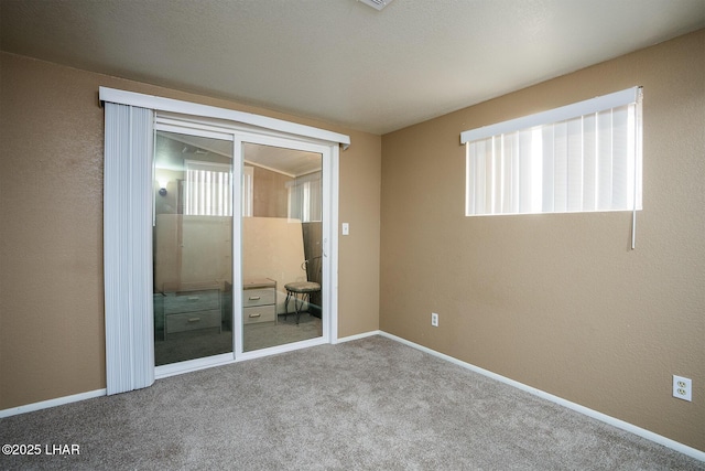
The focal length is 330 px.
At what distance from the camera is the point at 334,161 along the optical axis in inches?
143

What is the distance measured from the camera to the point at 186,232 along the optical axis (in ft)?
9.37

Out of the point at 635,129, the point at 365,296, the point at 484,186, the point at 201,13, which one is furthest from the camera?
the point at 365,296

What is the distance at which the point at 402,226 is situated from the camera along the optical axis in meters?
3.73

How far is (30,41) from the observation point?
6.63ft

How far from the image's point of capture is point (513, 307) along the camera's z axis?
2693mm

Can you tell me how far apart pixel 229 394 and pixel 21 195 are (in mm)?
1955

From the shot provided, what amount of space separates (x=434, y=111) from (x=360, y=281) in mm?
1994

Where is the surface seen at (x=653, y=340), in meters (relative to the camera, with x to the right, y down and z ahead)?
(1.82, 0.63, 2.00)

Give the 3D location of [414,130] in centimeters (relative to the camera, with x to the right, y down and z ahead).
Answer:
(67, -113, 357)

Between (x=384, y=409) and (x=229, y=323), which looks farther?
(x=229, y=323)

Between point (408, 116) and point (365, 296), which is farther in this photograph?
point (365, 296)

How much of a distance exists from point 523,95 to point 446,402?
2.44 meters

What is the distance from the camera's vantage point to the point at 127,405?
2307 mm

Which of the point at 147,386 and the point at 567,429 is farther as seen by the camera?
the point at 147,386

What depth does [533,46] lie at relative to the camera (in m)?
2.04

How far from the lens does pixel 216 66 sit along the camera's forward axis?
92.1 inches

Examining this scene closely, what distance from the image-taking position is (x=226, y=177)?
120 inches

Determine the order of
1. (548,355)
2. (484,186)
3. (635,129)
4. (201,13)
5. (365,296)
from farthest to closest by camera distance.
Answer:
1. (365,296)
2. (484,186)
3. (548,355)
4. (635,129)
5. (201,13)

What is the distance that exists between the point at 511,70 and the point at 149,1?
7.42 feet

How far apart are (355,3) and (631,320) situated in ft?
8.13

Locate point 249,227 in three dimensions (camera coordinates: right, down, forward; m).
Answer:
(-0.99, -0.07, 3.16)

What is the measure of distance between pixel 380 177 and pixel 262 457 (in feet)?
9.99
